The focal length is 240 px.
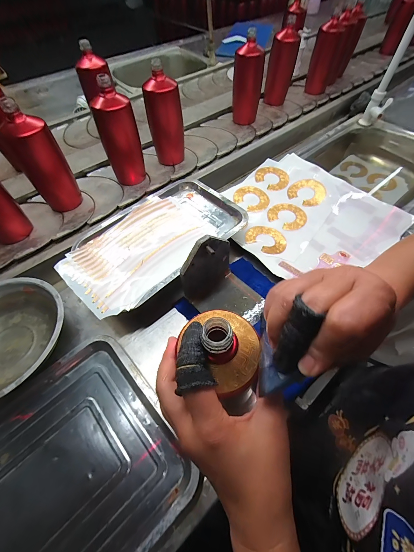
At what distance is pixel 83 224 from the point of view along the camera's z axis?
1.722 ft

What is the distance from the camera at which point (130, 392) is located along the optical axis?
35.5cm

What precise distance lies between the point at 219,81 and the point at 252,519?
4.206ft

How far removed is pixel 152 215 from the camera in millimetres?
495

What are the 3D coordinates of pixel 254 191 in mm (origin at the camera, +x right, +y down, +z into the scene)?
(116, -208, 591)

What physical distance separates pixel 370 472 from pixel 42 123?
2.247ft

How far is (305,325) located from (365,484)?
0.178 meters

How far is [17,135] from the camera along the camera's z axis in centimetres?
43.9

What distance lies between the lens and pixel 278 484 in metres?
0.167

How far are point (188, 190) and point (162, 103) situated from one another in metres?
0.208

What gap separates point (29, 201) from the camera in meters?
0.576

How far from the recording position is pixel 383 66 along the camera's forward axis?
0.970 meters

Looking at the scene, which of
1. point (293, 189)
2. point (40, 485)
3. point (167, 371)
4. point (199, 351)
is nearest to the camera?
point (199, 351)

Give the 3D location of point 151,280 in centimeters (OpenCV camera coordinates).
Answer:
(-9.4, 0.8, 40.8)

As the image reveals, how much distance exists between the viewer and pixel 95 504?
0.285 meters

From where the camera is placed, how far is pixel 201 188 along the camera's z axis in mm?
532

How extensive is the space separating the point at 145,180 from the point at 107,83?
0.202 meters

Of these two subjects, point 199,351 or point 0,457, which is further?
point 0,457

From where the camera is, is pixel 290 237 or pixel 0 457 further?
pixel 290 237

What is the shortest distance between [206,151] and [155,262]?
41.8 centimetres

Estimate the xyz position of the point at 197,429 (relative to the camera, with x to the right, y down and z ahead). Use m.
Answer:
(-0.007, 0.110, 0.173)

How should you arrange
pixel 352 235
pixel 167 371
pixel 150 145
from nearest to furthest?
pixel 167 371 → pixel 352 235 → pixel 150 145

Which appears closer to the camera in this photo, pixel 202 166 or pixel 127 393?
pixel 127 393
